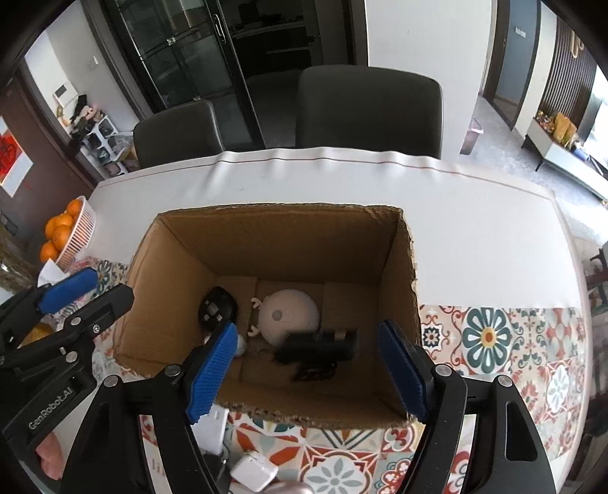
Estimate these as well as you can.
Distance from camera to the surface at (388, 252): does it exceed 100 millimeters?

Yes.

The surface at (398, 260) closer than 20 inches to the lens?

Yes.

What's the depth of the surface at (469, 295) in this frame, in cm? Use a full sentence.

Relative to the camera, the surface at (469, 295) sits at a depth of 27.0 centimeters.

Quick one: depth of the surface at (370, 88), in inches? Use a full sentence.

Relative to the camera, the surface at (370, 88) sits at a depth of 17.5 inches.

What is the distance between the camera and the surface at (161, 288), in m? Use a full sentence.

The estimated depth of the surface at (161, 288) from the camera is 0.217 meters.

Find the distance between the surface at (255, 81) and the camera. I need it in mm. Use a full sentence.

The distance between the lens and the surface at (255, 81) is 2479 millimeters.

